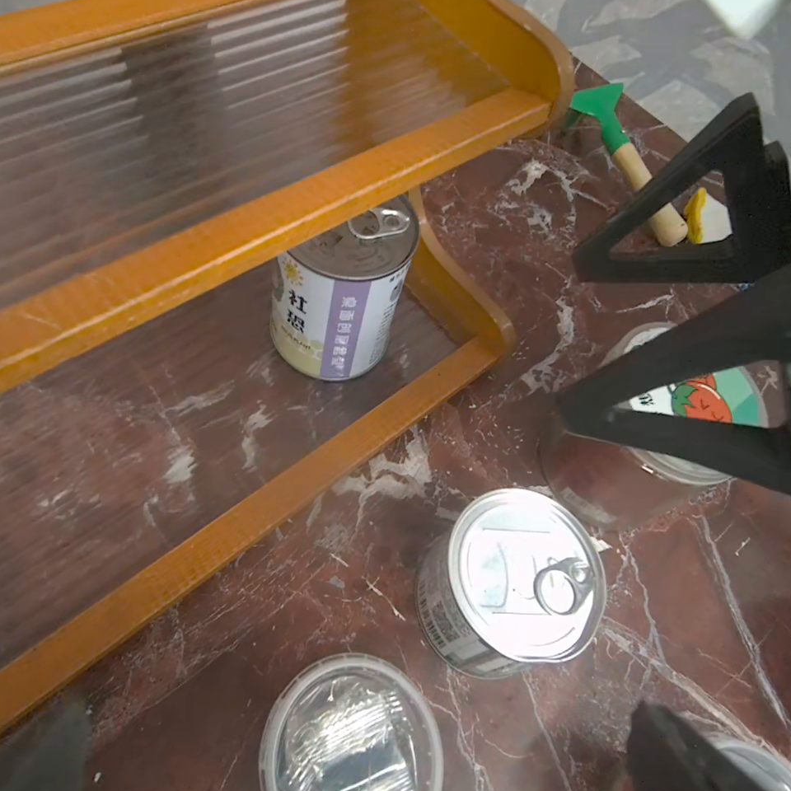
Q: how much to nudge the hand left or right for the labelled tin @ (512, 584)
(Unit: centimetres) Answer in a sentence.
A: The left/right displacement of the labelled tin @ (512, 584) relative to the tool tip is 7.3 cm right.
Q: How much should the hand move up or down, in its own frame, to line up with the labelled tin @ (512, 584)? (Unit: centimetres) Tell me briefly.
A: Move 8.7 cm down.
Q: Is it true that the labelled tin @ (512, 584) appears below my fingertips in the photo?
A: No.
